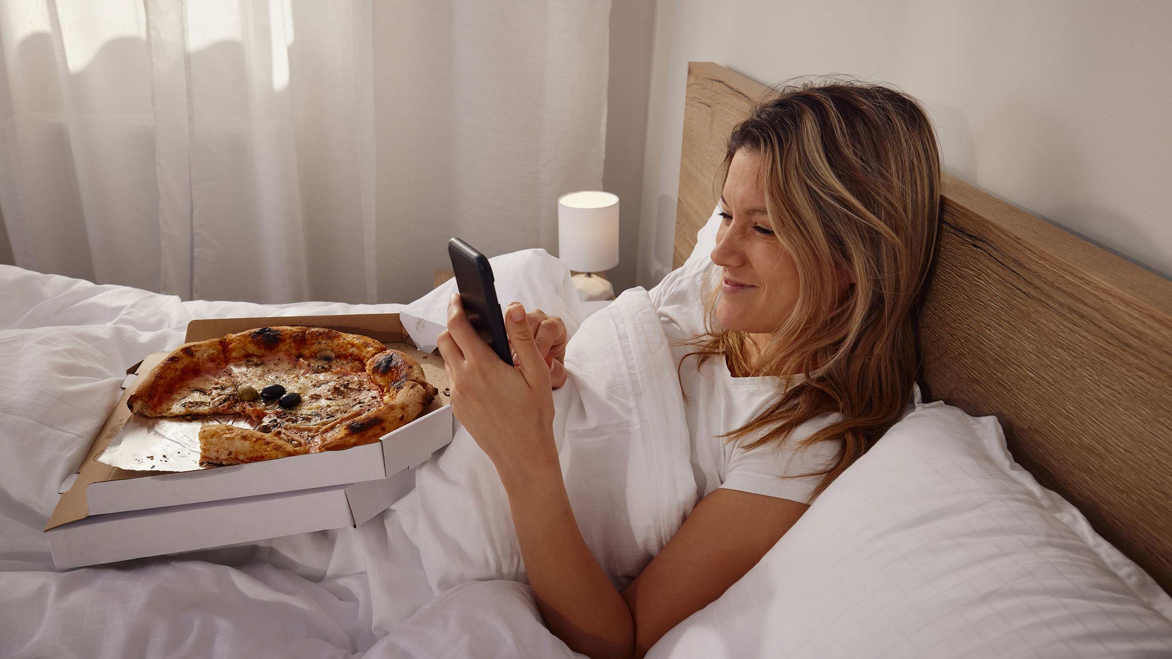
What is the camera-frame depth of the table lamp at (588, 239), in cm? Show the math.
Opposite edges: (588, 191), (588, 300)
Actual size parallel to the image plane ≈ 32.3 cm
Apparent size = 300 - 191 = 109 px
Focal length ≈ 710 px
Depth = focal length × actual size / apparent size = 710 × 32.3 / 109 = 210.4 cm
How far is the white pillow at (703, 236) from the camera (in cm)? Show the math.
Opposite edges: (721, 200), (693, 262)
Actual size parallel to the image plane ≈ 13.1 cm
Apparent size = √((721 - 693)² + (262 - 200)²) = 68 px
Depth = focal length × actual size / apparent size = 710 × 13.1 / 68 = 136.8 cm
